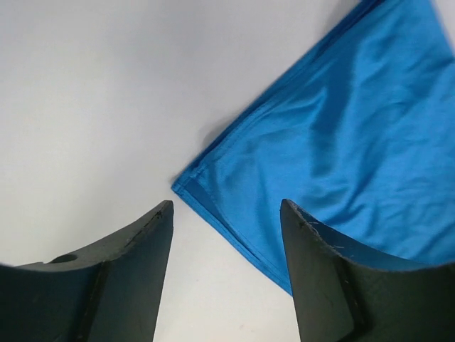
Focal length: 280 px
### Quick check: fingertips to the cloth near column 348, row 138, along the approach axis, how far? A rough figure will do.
4 in.

